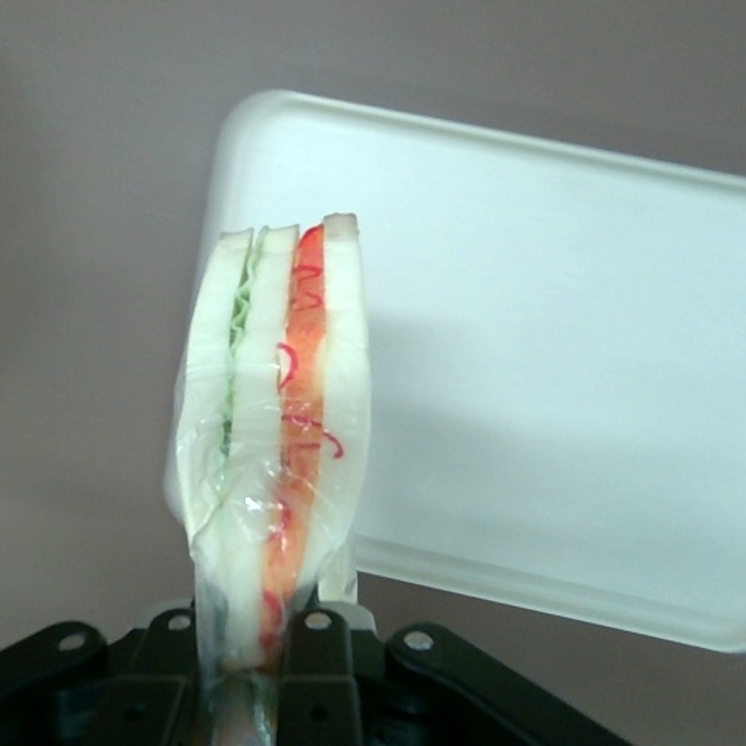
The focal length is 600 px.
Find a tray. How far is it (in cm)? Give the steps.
Pixel: (586, 358)
Opposite edges: (468, 594), (553, 144)
Size in the image = sqrt((553 - 468)^2 + (594 - 144)^2) = 458 px
True size: about 27.0 cm
Distance from the camera = focal length * true size / size in the image = 600 * 27.0 / 458 = 35.4 cm
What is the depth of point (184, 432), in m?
0.139
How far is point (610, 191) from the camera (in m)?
0.329
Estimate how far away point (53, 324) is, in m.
0.375
